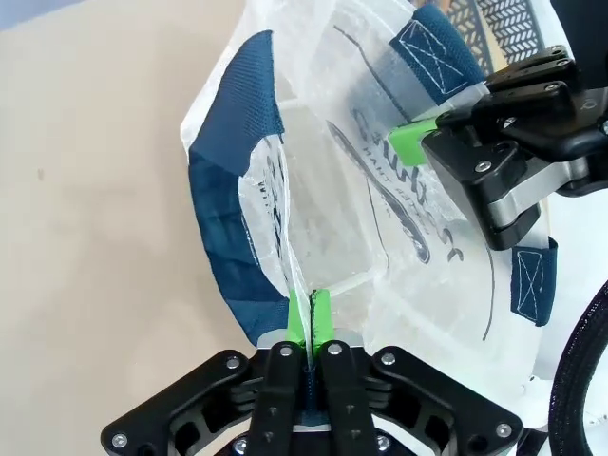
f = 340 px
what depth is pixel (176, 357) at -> roughly 341 mm
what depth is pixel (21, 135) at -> roughly 261 mm
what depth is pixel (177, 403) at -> roughly 85 mm
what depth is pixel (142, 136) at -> roughly 318 mm
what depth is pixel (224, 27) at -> roughly 343 mm
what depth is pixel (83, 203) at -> roughly 297 mm
